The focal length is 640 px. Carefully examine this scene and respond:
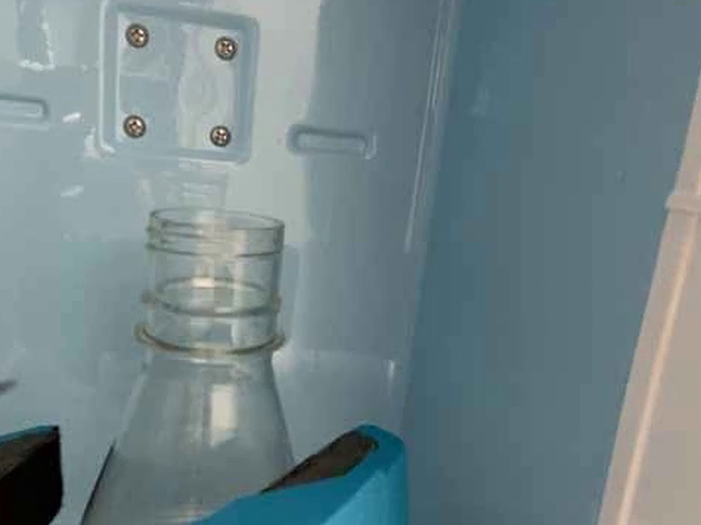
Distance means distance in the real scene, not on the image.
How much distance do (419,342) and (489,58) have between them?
0.299 feet

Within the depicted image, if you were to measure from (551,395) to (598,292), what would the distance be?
0.097ft

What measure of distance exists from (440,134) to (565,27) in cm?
5.4

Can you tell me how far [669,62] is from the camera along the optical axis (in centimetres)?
14.0

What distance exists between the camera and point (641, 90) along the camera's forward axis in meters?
0.146

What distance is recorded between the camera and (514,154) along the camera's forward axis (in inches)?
7.10

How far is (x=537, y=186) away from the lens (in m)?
0.171

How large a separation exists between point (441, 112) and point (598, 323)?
0.297ft

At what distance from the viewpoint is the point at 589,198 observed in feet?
0.511

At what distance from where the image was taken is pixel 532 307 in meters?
0.171

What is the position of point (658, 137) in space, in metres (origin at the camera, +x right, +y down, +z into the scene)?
(0.064, -0.026, 0.140)

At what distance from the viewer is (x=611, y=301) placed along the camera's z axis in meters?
0.148

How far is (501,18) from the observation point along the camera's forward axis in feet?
0.623

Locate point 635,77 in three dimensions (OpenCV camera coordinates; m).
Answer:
(0.062, -0.040, 0.147)

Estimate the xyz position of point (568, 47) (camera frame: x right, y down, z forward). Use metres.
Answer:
(0.053, -0.053, 0.166)

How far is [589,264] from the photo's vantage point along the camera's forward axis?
154 mm
